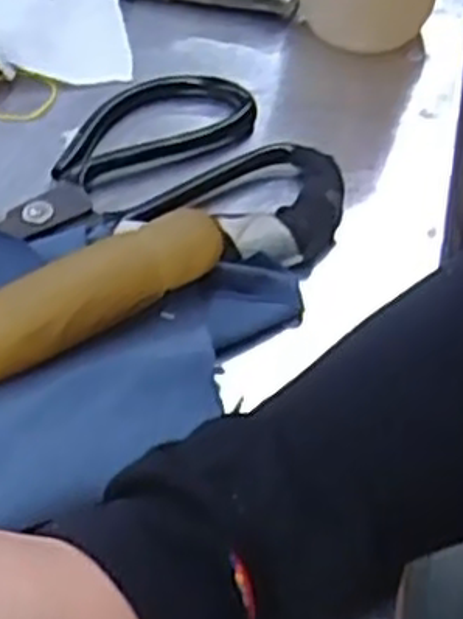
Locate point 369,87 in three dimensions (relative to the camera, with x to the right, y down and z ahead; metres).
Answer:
(0.066, -0.106, 0.462)

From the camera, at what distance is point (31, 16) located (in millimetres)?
451

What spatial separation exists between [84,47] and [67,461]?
0.736 feet

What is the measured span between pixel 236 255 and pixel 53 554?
0.179 m

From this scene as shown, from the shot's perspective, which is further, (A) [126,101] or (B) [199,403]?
(A) [126,101]

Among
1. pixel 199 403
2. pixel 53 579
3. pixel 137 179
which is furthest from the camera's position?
pixel 137 179

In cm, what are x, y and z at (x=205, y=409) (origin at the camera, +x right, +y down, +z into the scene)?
(-0.9, 3.2, 32.1)

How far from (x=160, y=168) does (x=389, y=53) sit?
0.136 meters

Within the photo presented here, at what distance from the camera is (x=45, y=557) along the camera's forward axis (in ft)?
0.662

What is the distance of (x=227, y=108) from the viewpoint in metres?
0.431

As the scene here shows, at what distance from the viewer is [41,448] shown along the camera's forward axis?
1.008 feet

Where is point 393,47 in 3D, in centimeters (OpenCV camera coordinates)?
(7.9, -12.8, 46.9)

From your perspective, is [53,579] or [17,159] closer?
[53,579]

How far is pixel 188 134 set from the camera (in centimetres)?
41.5

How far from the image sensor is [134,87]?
1.419 feet

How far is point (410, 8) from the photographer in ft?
1.519

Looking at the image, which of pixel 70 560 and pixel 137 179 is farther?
pixel 137 179

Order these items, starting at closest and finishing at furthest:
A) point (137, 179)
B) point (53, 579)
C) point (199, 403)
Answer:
point (53, 579) < point (199, 403) < point (137, 179)

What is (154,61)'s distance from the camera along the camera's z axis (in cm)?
45.4

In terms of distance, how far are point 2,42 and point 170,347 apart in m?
0.183

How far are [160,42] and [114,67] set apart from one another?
32mm

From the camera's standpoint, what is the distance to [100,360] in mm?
331

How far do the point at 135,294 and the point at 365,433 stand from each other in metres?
0.091
